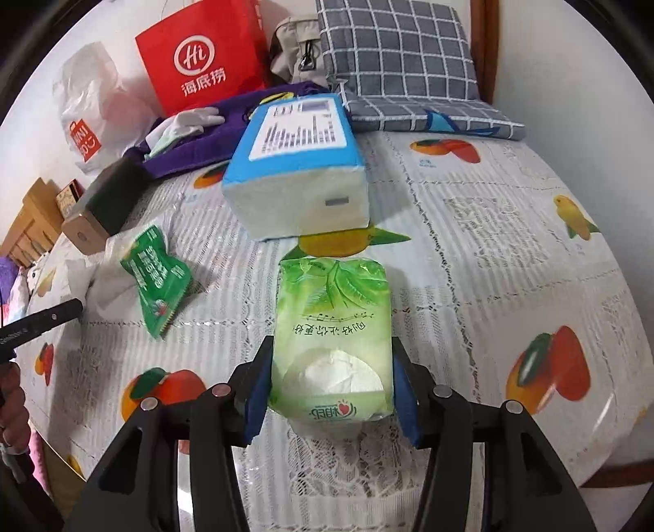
For a vector drawn from the light green tissue pack to the light green packet at 162,276 in image coordinates, does its horizontal component point left or right?
Answer: Left
If we want the light green packet at 162,276 and the light green tissue pack less likely to touch, which way should the light green tissue pack be nudged sideways in the picture, right or left?
Answer: Right
With two side-by-side cameras at this spot, which would have the bigger pixel offset between views: the light green tissue pack or the light green packet at 162,276?
Answer: The light green tissue pack
With a depth crop keeping only points farther than some threshold, which of the light green packet at 162,276 or the light green tissue pack could be kept while the other is removed?
Answer: The light green packet
